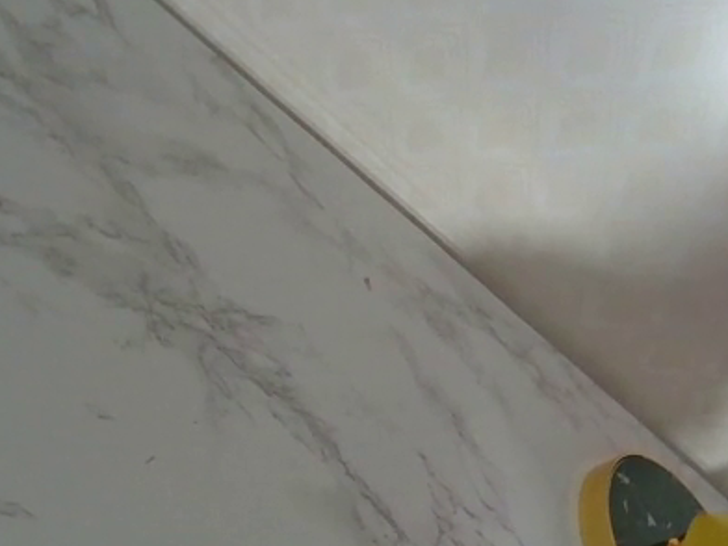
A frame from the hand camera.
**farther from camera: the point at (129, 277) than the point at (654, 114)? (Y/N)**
N

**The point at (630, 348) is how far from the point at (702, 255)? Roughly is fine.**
9 cm

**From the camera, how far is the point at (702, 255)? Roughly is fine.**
50 cm

